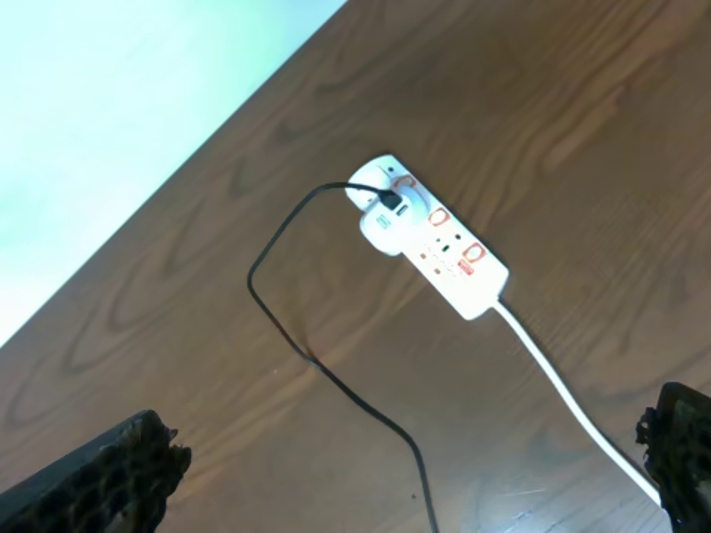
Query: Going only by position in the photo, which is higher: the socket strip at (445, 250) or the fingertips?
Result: The socket strip at (445, 250)
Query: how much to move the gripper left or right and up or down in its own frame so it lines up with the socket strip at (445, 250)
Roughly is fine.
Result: Right: 5 centimetres / down: 12 centimetres
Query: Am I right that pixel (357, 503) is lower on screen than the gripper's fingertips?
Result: Yes
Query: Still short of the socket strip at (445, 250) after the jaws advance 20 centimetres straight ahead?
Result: Yes
